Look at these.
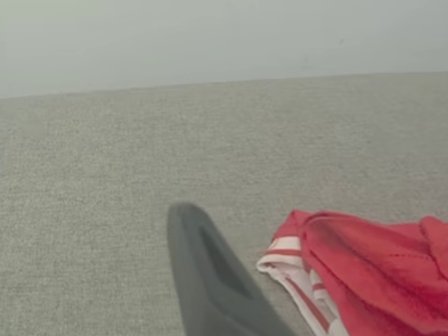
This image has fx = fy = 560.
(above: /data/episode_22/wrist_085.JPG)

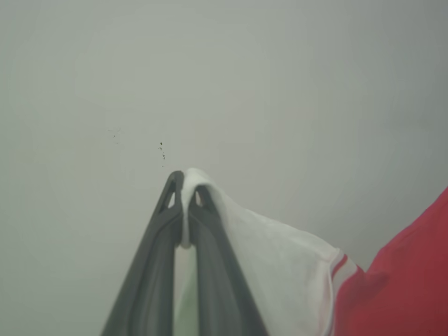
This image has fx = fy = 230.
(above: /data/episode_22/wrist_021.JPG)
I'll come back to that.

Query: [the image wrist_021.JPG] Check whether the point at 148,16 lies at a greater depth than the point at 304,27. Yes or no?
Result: No.
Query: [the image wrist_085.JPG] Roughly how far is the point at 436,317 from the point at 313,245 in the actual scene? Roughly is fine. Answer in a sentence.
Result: The real-world distance between the point at 436,317 and the point at 313,245 is approximately 53 mm.
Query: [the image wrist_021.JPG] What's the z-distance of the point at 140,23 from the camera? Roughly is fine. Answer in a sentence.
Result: In camera coordinates, the point at 140,23 has a depth of 401 mm.
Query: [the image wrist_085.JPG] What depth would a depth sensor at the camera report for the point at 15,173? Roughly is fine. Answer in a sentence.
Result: The point at 15,173 appears at a camera distance of 352 mm.
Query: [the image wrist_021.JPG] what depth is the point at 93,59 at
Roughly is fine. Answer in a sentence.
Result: The distance from the camera to the point at 93,59 is 390 mm.
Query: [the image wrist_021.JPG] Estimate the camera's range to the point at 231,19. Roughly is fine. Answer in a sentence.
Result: The point at 231,19 sits 437 mm from the camera.
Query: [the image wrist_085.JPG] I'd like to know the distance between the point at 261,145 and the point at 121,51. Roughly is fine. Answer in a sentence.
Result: The 3D distance between the point at 261,145 and the point at 121,51 comes to 352 mm.
